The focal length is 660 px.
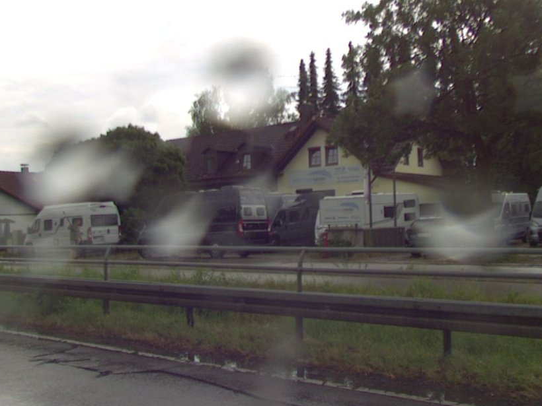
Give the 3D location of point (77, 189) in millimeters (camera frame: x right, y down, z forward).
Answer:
(-10418, -701, 34846)

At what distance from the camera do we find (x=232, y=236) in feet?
84.4

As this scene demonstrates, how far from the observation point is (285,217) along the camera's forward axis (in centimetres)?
3196

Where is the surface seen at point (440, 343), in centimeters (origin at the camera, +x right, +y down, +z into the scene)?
(207, 169, 822)

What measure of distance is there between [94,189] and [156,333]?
2687 cm

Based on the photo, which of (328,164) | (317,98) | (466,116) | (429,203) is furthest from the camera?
(317,98)

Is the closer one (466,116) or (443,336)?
(443,336)

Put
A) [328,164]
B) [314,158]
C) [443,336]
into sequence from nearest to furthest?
[443,336] → [328,164] → [314,158]

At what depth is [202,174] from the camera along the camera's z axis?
44.6 metres

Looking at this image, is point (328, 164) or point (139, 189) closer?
point (139, 189)

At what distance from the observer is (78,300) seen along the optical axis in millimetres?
12371

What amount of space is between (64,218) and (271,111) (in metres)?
46.4

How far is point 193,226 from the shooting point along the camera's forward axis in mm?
26837

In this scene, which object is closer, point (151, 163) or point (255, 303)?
point (255, 303)

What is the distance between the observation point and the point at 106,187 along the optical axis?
3503 cm

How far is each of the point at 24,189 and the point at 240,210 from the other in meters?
41.9

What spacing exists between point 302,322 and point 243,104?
6775cm

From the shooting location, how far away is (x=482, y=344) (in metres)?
8.20

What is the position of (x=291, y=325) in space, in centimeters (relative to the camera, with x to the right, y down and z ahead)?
(29, 176, 974)

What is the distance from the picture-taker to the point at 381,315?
7.41 metres

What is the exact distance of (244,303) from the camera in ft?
28.3

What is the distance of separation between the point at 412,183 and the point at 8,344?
2638 cm

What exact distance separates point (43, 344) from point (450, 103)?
45.9ft
